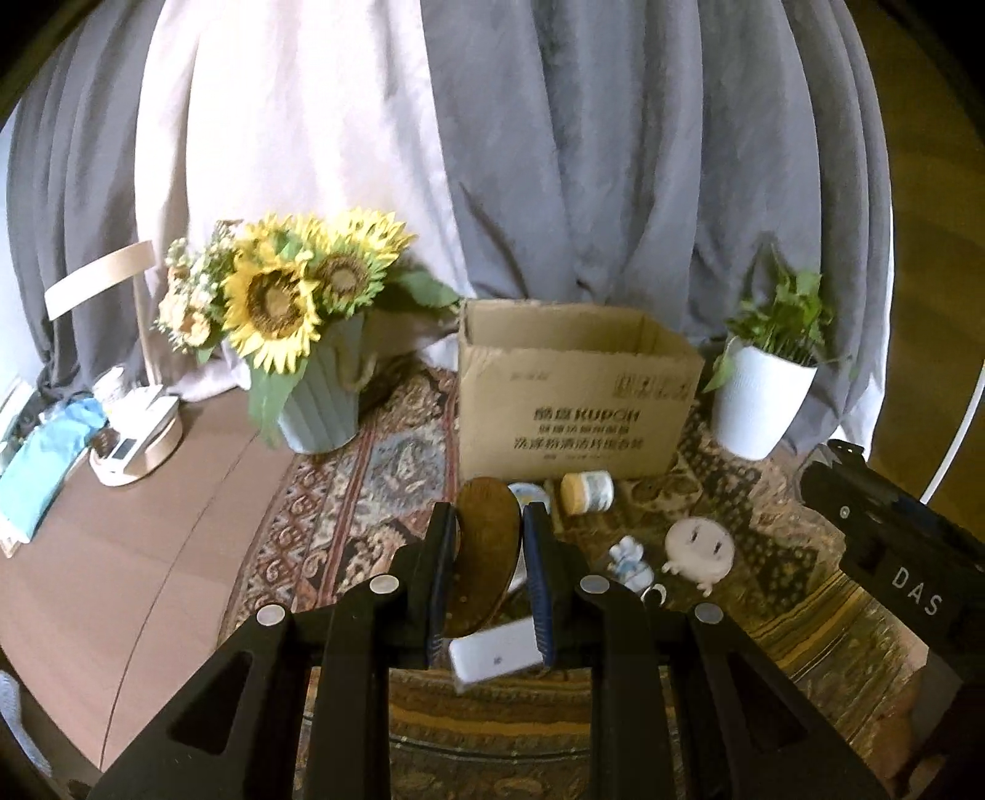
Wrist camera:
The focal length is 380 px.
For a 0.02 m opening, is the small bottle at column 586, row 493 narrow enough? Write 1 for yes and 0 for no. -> 0
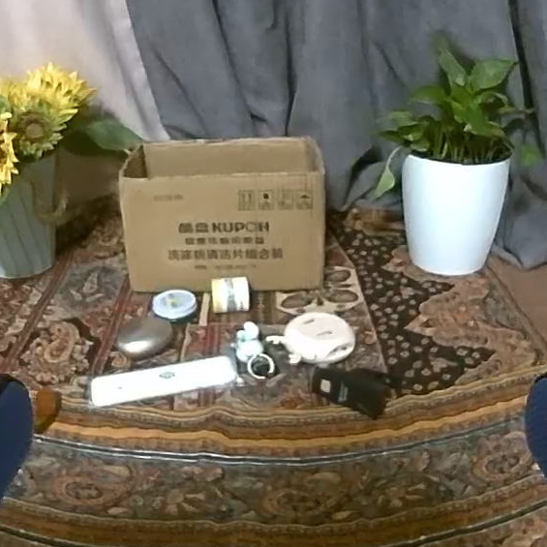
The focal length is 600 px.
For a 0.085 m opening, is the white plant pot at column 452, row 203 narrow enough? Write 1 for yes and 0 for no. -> 0
